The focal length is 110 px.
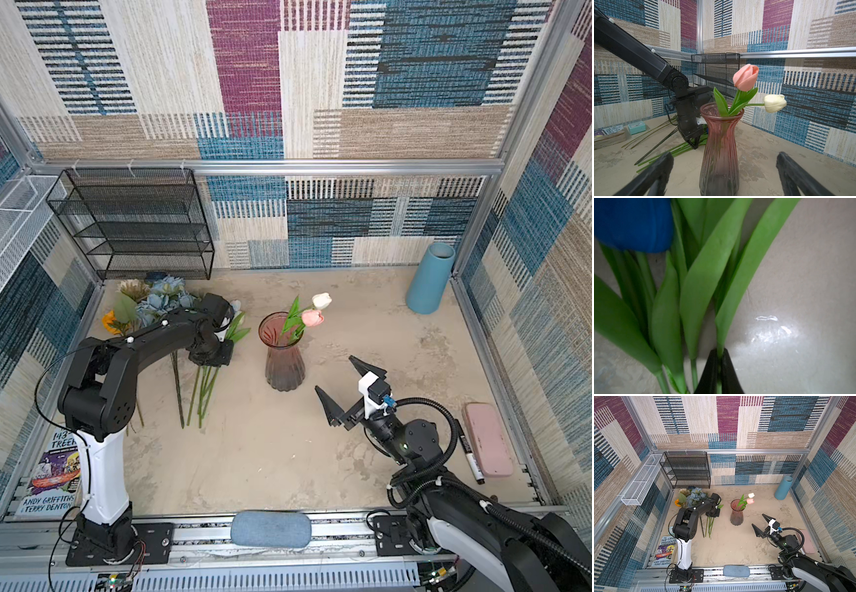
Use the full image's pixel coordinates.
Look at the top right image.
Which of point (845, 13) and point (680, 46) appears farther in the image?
point (680, 46)

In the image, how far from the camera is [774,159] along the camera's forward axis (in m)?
0.41

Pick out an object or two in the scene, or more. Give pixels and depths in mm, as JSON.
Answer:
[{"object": "small teal clock", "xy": [636, 127], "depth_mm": 517}]

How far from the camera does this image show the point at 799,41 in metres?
0.48

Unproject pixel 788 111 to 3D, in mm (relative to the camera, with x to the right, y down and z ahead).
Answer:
(320, 62, 561)

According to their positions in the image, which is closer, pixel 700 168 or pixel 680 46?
pixel 700 168

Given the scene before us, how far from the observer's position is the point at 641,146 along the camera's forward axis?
442 mm

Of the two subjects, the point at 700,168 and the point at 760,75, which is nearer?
the point at 700,168

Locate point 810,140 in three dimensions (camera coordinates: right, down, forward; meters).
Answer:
(0.395, 0.184, 0.515)

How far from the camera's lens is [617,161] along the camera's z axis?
14.45 inches

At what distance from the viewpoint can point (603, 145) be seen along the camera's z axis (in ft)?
1.39

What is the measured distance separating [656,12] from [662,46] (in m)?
0.18

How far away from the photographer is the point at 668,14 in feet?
2.29

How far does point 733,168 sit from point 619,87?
0.70m

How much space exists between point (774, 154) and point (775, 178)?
111 millimetres

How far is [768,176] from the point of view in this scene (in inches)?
13.68

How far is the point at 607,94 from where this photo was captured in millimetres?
561

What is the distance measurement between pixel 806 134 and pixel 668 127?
68.2 centimetres
